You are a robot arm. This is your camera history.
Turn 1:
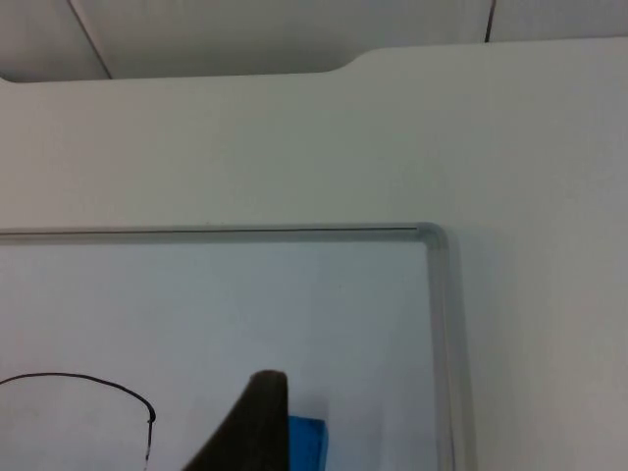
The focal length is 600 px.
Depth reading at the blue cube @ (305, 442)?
about 36.4 cm
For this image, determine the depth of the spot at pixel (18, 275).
about 51.0 cm
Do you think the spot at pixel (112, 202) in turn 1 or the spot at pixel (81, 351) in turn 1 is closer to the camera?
the spot at pixel (81, 351) in turn 1
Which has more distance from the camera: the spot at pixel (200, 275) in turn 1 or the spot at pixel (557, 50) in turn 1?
the spot at pixel (557, 50) in turn 1
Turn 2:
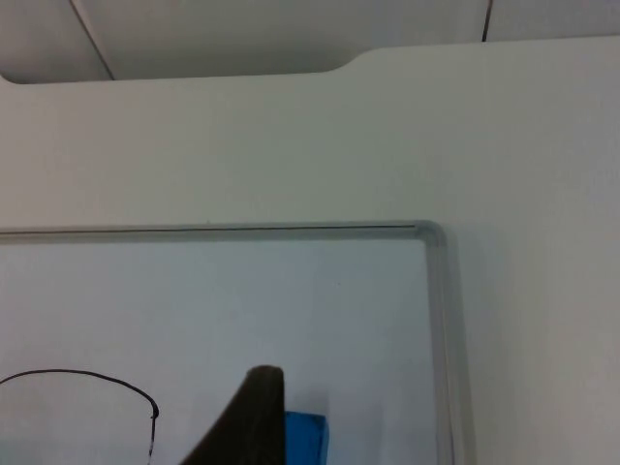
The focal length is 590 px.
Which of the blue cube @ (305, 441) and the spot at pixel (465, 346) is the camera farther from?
the spot at pixel (465, 346)
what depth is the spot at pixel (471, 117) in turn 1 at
about 54.9 cm
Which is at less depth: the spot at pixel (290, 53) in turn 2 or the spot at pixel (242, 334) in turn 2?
the spot at pixel (242, 334) in turn 2
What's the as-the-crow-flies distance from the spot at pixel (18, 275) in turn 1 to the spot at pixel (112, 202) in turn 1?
about 9.9 cm
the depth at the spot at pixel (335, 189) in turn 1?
about 52.5 cm
